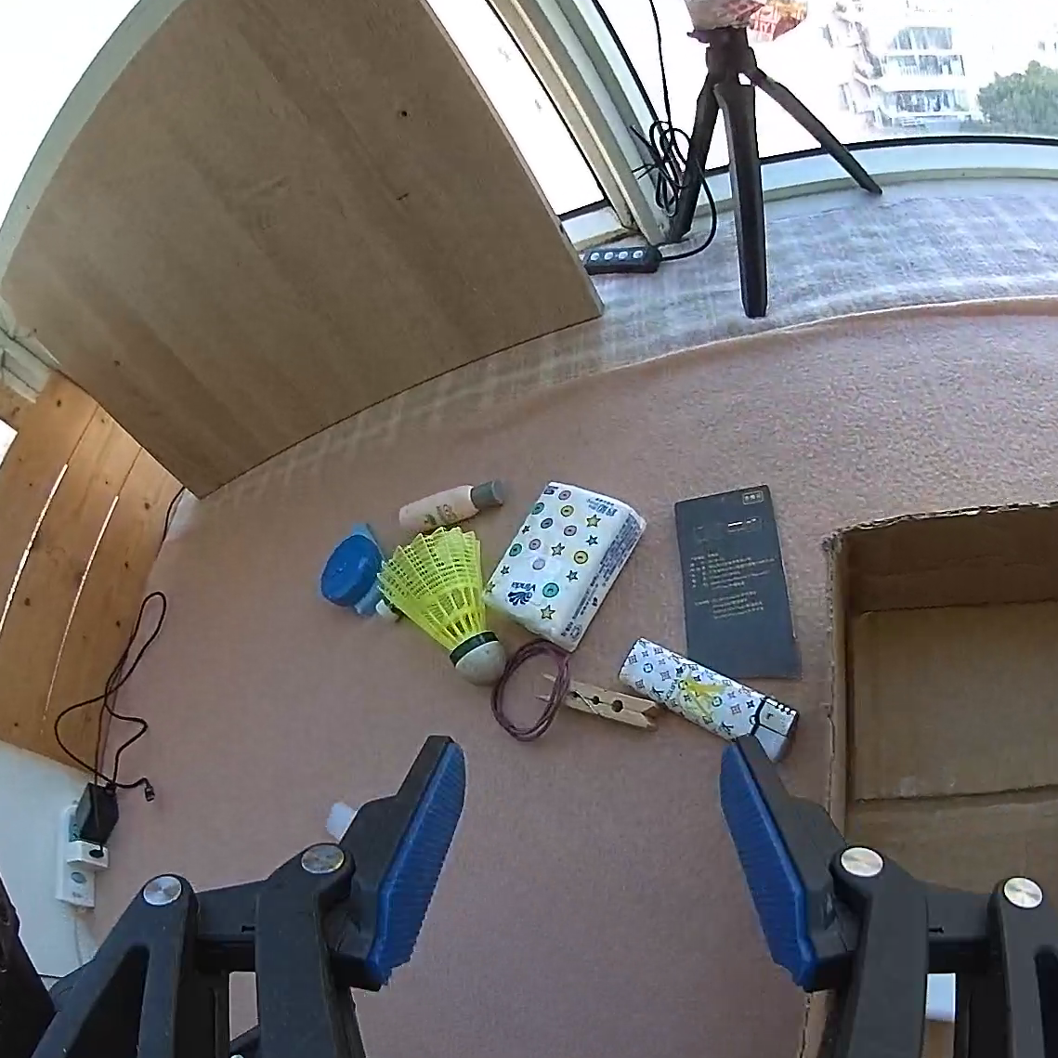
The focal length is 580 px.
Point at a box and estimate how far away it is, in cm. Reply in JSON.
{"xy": [1043, 552], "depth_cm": 16.9}
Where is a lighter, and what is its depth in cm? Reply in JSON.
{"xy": [709, 698], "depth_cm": 23.5}
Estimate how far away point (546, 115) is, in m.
0.34
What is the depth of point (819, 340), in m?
0.29
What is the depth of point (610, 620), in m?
0.28
